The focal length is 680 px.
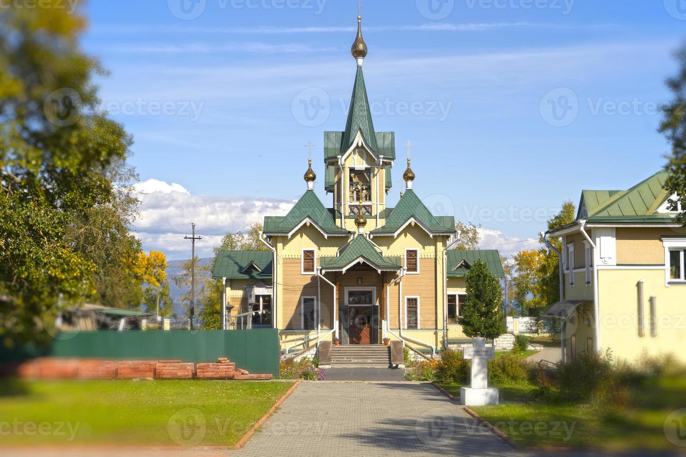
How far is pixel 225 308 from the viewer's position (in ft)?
121

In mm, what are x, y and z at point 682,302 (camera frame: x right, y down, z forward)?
(11060, 2406, 22234)

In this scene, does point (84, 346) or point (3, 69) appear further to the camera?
point (84, 346)

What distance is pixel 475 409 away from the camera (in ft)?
60.1

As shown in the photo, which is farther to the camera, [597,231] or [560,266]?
[560,266]

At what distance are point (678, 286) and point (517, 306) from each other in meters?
45.0

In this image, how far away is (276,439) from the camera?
46.3ft

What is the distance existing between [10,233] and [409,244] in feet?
80.8

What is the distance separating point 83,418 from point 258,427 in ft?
23.7

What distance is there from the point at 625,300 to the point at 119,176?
67.3ft

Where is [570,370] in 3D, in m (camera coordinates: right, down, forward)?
(6.04, 3.77, 18.09)

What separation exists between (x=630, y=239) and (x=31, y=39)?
2092 cm

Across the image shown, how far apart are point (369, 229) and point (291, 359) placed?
9.97 meters

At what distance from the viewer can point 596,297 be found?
22.7 metres

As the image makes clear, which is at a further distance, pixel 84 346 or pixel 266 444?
pixel 266 444

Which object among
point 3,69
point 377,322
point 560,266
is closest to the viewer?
point 3,69

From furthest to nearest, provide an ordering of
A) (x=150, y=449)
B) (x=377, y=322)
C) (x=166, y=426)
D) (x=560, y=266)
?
(x=377, y=322)
(x=560, y=266)
(x=166, y=426)
(x=150, y=449)

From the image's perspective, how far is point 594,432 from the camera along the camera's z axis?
46.4 ft

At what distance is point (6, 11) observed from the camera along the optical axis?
629 centimetres

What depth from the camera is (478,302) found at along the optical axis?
112 feet

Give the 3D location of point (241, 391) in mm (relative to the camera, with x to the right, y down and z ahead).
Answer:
(-3328, 5362, 22406)

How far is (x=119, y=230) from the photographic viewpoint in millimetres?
34844

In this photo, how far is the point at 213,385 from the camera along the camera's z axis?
79.1 feet
